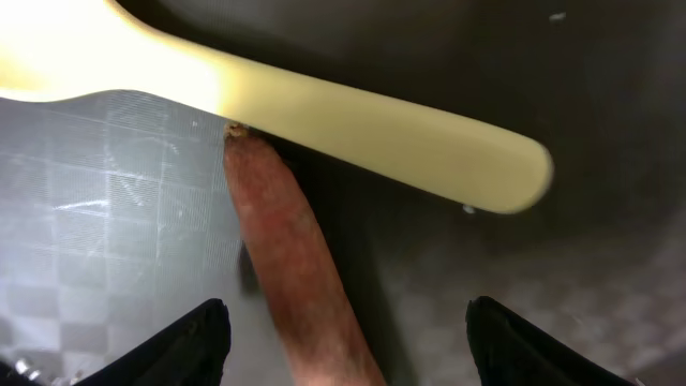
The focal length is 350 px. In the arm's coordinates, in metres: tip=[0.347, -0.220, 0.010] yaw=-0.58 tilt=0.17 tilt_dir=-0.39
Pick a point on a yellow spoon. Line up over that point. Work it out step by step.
Yellow spoon: pixel (79, 48)
Where the gripper would land: (342, 316)
Error right in the image ~ -0.053 m
Error up in the image ~ 0.067 m
Image right, in the arm's axes = (cos(yaw), sin(yaw)) = (cos(-0.58), sin(-0.58)) = (0.836, -0.548)
Image up, in the arm's axes = (-sin(yaw), cos(yaw)) = (0.548, 0.836)
Move = error right * image right + error up * image up = -0.053 * (0.836, -0.548) + 0.067 * (0.548, 0.836) = (-0.008, 0.085) m
Goal = tip + move = (0.347, -0.220) + (-0.008, 0.085) = (0.339, -0.135) m
Length of the move = sqrt((-0.008)**2 + 0.085**2) = 0.085 m
Lined up before moving (within 0.02 m)? 0.085 >= 0.02, so no
